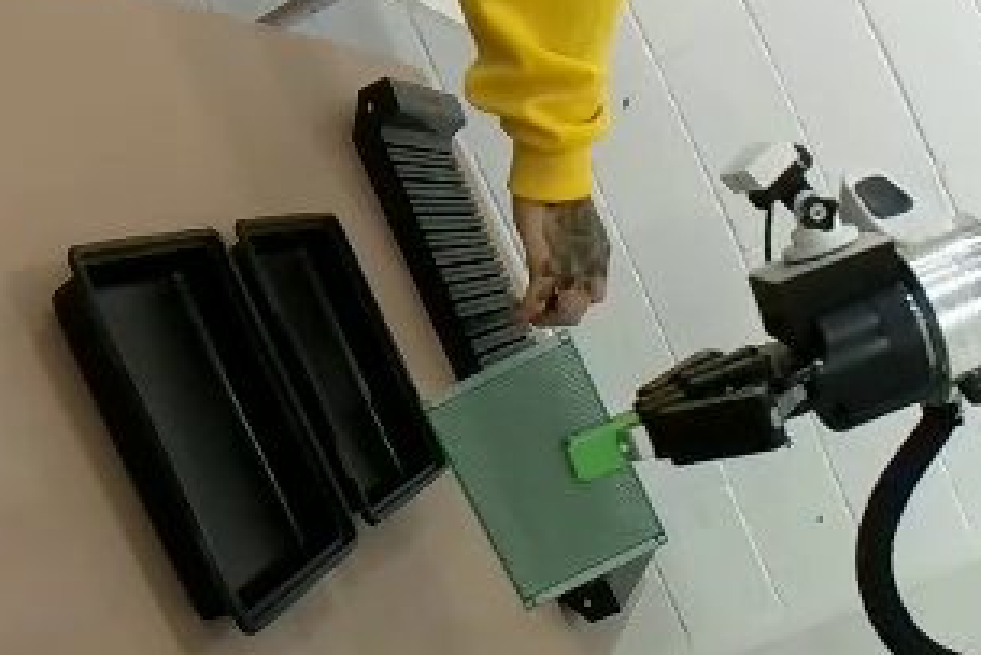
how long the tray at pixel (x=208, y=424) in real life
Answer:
18.8cm
